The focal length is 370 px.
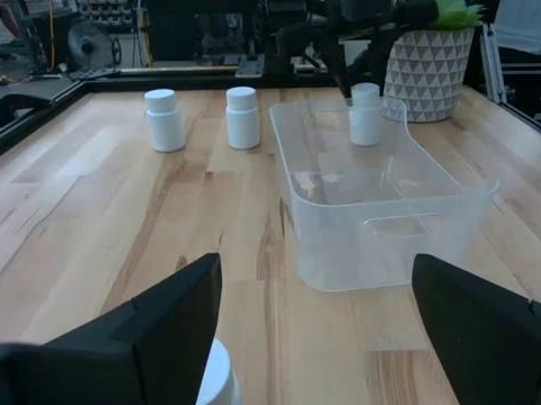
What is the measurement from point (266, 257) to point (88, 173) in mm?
276

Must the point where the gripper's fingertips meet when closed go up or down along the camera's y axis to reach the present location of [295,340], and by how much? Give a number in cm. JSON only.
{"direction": "down", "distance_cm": 7.4}

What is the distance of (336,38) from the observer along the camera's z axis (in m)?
0.434

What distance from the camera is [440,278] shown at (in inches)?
3.48

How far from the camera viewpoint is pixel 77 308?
0.282m

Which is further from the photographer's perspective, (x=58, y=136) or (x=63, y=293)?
(x=58, y=136)

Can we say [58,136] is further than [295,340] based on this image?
Yes

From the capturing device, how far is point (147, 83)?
0.762 m

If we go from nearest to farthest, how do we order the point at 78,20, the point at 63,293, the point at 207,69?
the point at 63,293 → the point at 207,69 → the point at 78,20

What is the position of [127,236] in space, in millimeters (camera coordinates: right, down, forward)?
(-134, 33, 350)

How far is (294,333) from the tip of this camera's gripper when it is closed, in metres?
0.160

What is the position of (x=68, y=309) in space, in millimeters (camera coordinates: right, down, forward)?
(-154, 82, 282)

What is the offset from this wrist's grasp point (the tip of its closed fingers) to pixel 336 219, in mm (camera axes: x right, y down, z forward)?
(29, -8, 134)

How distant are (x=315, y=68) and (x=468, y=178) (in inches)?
18.52

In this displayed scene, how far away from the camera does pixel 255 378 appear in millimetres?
228

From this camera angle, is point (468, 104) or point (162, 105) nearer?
point (162, 105)

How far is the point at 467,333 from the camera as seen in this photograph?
78mm

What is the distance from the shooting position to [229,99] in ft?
1.548

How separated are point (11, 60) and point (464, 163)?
4.404 meters

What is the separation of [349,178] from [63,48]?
394.7cm

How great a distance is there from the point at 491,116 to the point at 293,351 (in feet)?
1.935

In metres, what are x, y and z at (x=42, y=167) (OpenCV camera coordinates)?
(-0.294, -0.046, 0.481)

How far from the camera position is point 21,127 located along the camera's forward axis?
565mm

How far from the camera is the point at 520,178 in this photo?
17.33 inches

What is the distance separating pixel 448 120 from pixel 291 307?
49.2 centimetres

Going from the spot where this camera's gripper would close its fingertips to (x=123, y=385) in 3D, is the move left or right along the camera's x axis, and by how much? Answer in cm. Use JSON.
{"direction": "left", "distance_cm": 3.7}

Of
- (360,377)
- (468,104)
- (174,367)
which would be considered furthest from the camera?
(468,104)
